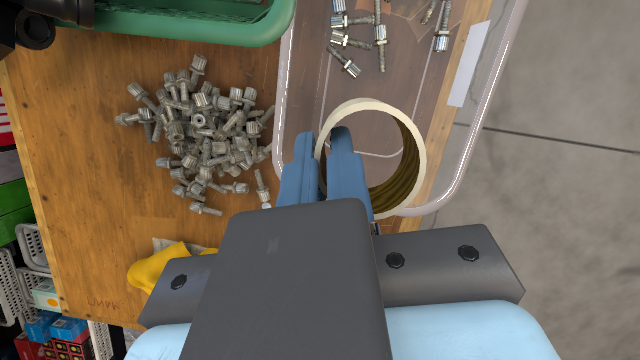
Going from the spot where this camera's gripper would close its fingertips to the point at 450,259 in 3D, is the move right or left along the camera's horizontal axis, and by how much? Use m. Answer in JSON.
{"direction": "right", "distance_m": 0.029}

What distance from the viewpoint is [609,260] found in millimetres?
1056

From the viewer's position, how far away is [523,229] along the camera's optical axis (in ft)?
3.417

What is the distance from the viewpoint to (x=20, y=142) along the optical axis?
0.288 metres

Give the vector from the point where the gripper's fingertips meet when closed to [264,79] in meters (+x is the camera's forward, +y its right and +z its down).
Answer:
(0.086, -0.056, -0.076)

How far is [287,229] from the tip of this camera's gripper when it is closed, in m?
0.109

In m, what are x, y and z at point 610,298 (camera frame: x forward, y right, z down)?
(1.116, 1.249, 0.510)

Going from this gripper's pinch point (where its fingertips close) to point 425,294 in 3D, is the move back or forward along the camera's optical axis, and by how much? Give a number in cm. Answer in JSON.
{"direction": "back", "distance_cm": 9.8}

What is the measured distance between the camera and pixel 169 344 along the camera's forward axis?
0.061 m

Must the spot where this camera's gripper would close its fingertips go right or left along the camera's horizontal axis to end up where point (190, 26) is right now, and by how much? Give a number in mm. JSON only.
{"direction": "left", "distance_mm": 75}

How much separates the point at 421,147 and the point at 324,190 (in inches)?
2.09

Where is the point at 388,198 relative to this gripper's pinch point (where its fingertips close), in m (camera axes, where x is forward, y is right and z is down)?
(-0.005, 0.036, 0.029)

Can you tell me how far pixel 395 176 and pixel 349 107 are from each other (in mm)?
64

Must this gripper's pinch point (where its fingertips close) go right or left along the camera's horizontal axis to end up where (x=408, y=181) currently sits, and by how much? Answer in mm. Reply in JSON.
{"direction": "right", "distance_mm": 46}

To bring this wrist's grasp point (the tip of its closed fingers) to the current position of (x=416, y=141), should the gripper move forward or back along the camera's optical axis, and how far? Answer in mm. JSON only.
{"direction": "back", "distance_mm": 31}

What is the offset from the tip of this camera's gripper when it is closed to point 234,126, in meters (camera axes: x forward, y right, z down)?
(0.091, -0.085, -0.033)

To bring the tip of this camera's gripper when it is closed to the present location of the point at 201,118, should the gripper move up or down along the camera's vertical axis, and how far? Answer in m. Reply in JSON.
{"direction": "up", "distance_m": 0.034}

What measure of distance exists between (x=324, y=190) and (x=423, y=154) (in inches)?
2.09

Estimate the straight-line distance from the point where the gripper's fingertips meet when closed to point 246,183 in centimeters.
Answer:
15.2

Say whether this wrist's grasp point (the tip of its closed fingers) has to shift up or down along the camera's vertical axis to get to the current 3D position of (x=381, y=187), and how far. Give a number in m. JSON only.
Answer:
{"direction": "down", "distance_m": 0.024}
